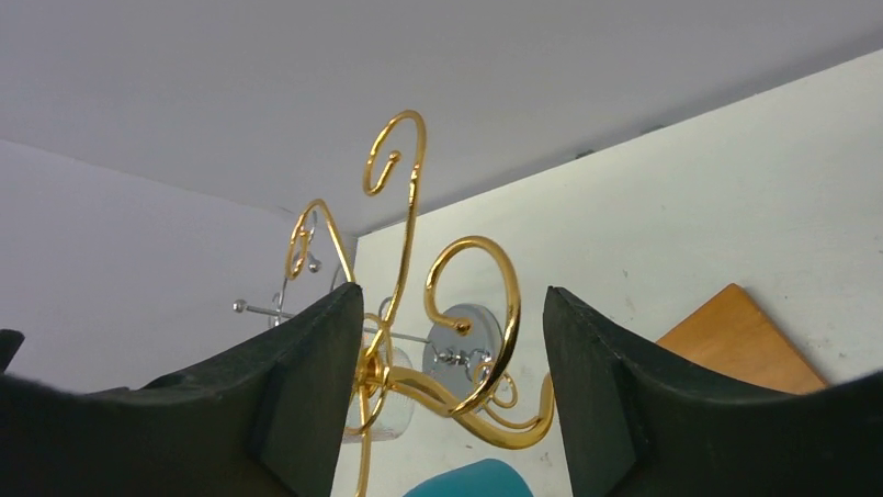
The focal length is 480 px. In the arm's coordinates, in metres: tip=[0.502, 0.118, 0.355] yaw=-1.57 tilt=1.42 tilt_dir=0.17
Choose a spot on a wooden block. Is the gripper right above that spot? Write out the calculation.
Wooden block: at (727, 337)
Going straight down, the gripper lands at: (807, 394)
Error right in the picture ≈ -0.038 m
Error up in the picture ≈ 0.047 m
Picture right, in the arm's axes = (cos(yaw), sin(yaw)) = (cos(-1.57), sin(-1.57)) = (0.001, -1.000)
Picture up, in the arm's axes = (-sin(yaw), cos(yaw)) = (1.000, 0.001)
Move = error right × picture right + error up × picture up = -0.038 × (0.001, -1.000) + 0.047 × (1.000, 0.001) = (0.047, 0.038) m
Goal = tip + move = (0.502, 0.118) + (0.047, 0.038) = (0.549, 0.156) m
Distance to move = √(0.047² + 0.038²) = 0.060 m
Lined up (within 0.02 m)? 0.060 ≥ 0.02, so no
